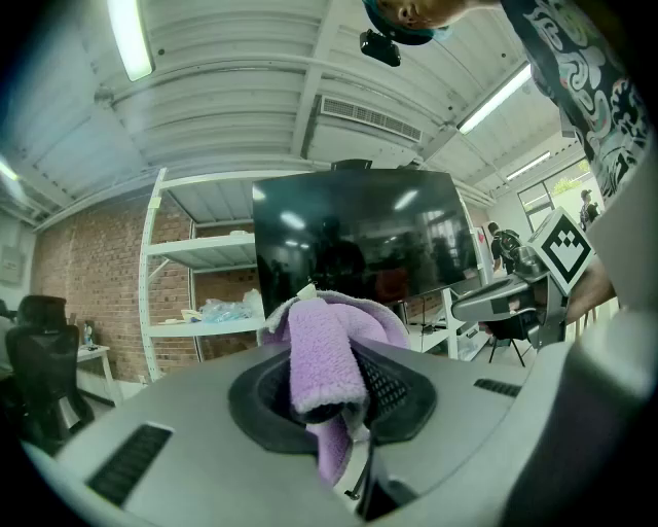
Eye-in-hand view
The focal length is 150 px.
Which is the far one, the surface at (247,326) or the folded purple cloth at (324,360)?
The surface at (247,326)
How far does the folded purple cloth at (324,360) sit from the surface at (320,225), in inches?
About 26 inches
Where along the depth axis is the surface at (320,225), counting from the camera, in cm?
About 70 centimetres
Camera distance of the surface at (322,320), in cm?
About 9 centimetres
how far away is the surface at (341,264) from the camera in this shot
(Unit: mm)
About 685 millimetres
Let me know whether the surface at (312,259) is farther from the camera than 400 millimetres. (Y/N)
Y
